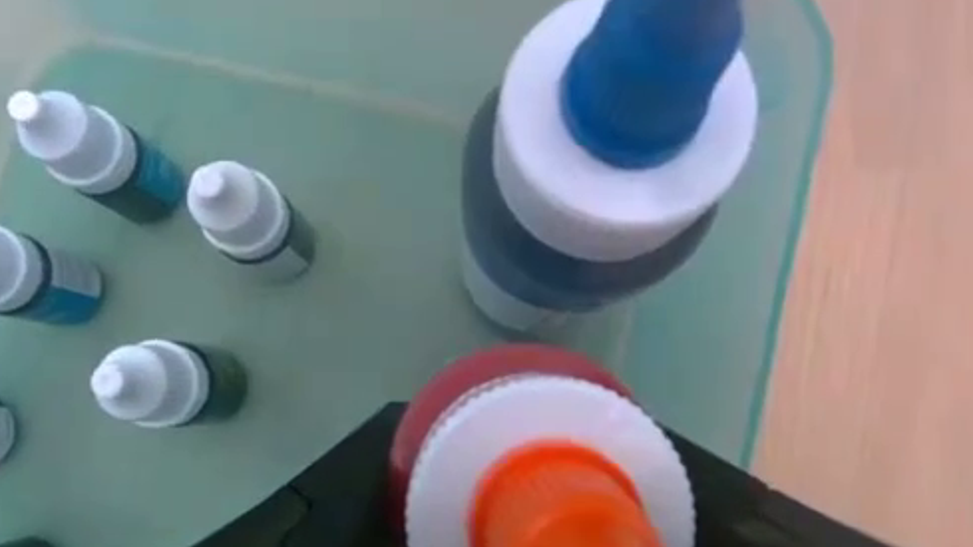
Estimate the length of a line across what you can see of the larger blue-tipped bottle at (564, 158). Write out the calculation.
True span ≈ 3.5 cm
Edges: (464, 158), (745, 158)
Span in pixels = 745 - 464 = 281 px
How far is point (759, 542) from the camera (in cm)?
6.3
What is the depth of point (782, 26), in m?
0.169
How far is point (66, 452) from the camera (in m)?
0.163
